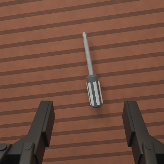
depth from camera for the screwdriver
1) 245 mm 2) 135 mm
1
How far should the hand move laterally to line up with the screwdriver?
4 mm to the right
